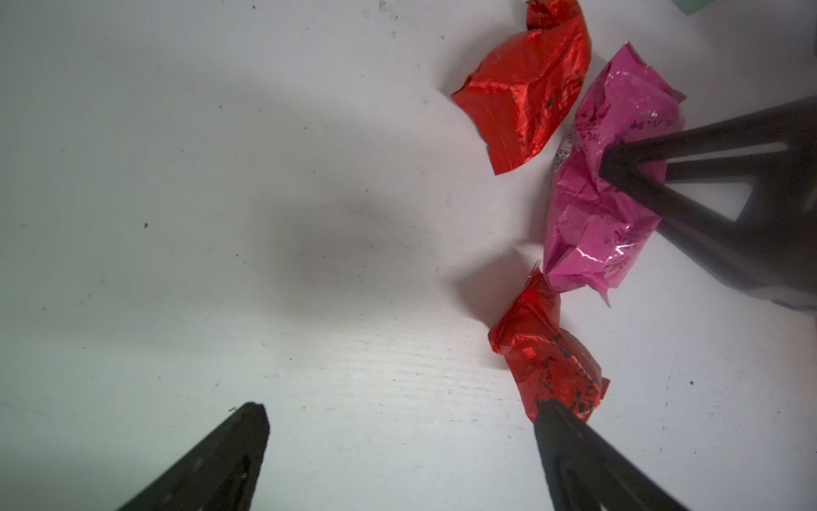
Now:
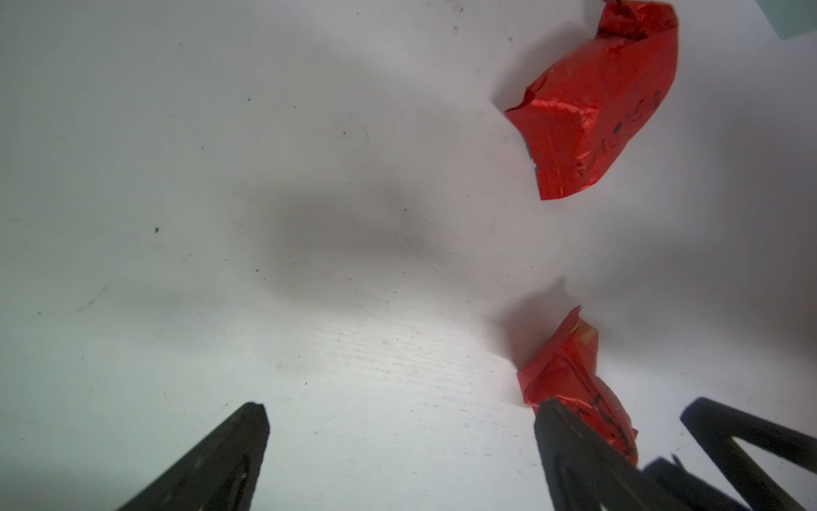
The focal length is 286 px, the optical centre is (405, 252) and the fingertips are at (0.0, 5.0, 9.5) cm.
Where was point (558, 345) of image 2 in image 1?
[519, 297]
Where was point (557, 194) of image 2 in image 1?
[507, 167]
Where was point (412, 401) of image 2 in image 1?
[393, 370]
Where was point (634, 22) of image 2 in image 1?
[550, 16]
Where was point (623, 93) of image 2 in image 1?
[545, 70]
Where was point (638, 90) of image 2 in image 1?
[558, 67]
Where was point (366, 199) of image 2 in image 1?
[330, 184]
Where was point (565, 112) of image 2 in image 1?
[499, 90]
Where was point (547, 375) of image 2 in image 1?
[510, 322]
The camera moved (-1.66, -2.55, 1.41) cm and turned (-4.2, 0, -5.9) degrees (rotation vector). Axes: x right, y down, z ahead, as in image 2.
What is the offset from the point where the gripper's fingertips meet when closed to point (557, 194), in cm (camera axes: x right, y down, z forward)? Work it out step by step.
Same point in image 1: (507, 167)
Lens distortion: small
Corrected for the turn = (507, 167) rotated by (4.2, 0, 5.9) degrees = (519, 155)
Shift in y = 155 - 194 = -39 px
Pixels from centre = 155 - 252 = -97 px
Depth = (focal length * move down - pixels from centre * move ahead) / shift = (286 * (-2.55) - (-97) * 1.41) / (-39) = (-729.3 - (-136.77)) / (-39) = -592.53 / (-39) = 15.2 cm
Right of the camera: about 8.1 cm
Down from the camera: about -2.9 cm
From the fingertips = (right, down, depth) - fingertips = (8.1, -2.9, 15.2) - (0.0, 5.0, 9.5) = (8.1, -7.9, 5.7) cm
Would the fingertips close on that exact spot? no
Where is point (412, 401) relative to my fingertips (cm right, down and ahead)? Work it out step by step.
Same point in image 1: (393, 370)
Lens distortion: small
Corrected for the turn = (393, 370) rotated by (4.2, 0, 5.9) degrees = (383, 344)
Shift in y = 344 - 401 = -57 px
Pixels from centre = 344 - 252 = 92 px
Depth = (focal length * move down - pixels from centre * move ahead) / shift = (286 * (-2.55) - 92 * 1.41) / (-57) = (-729.3 - 129.72) / (-57) = -859.02 / (-57) = 15.1 cm
Right of the camera: about 0.3 cm
Down from the camera: about 7.4 cm
From the fingertips = (right, down, depth) - fingertips = (0.3, 7.4, 15.1) - (0.0, 5.0, 9.5) = (0.3, 2.4, 5.6) cm
Would the fingertips close on that exact spot? no
